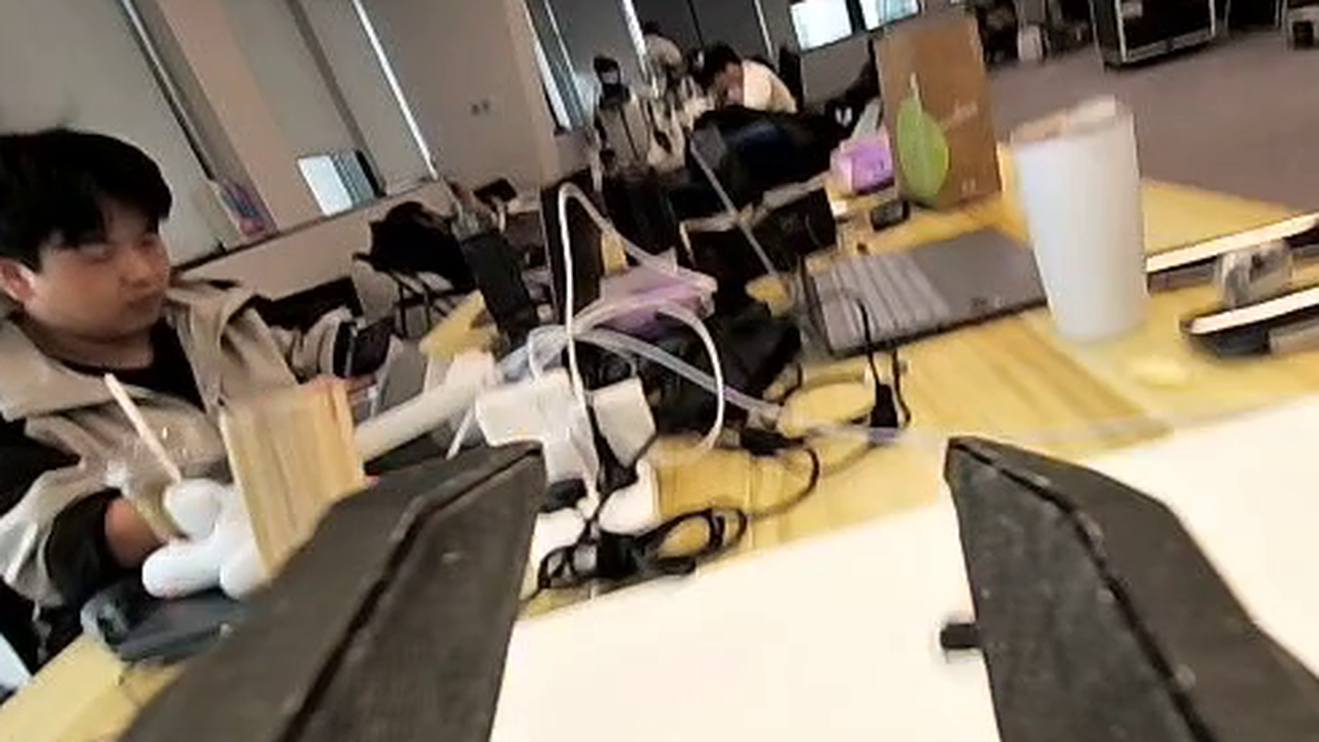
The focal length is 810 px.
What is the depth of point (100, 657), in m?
0.683
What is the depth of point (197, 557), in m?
0.662
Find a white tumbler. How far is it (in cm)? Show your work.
Location: (1075, 159)
Opposite edges: (1069, 111), (1103, 339)
Size in the image = √((1103 − 1069)² + (339 − 111)²) = 231 px
True size ≈ 17.8 cm
Depth = focal length × true size / size in the image = 810 × 17.8 / 231 = 62.4 cm
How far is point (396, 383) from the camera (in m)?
0.729
